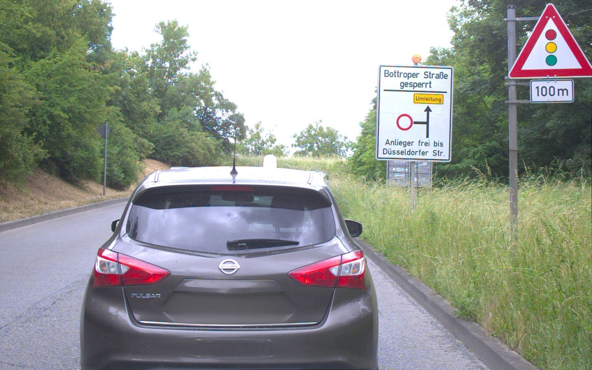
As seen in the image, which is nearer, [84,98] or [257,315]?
[257,315]

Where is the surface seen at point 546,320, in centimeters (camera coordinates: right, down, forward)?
(193, 105, 805)

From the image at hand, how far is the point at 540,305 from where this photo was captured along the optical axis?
324 inches

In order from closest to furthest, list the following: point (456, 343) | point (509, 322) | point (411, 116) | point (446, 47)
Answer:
point (509, 322), point (456, 343), point (411, 116), point (446, 47)

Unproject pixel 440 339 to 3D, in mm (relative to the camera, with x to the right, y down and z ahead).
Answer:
(1343, 1441, 9707)

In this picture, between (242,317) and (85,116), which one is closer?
(242,317)

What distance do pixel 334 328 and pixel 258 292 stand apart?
1.52 ft

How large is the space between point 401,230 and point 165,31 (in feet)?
208

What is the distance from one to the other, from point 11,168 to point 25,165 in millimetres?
400

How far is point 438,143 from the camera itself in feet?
72.8

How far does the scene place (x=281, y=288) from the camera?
579 cm

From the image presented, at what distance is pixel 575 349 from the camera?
22.8ft

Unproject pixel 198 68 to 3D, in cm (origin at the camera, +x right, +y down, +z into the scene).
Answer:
(-717, -838, 7919)

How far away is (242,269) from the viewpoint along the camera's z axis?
19.1 ft

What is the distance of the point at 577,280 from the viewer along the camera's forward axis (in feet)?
24.9

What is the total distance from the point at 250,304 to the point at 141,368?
0.68 m

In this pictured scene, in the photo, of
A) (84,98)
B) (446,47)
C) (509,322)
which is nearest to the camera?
(509,322)

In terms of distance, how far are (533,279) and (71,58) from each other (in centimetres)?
2935

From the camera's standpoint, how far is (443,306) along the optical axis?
35.5ft

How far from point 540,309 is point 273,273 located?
10.3 ft

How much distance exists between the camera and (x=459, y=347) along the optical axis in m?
9.15

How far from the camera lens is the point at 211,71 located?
257 ft

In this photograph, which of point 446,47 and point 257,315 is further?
point 446,47
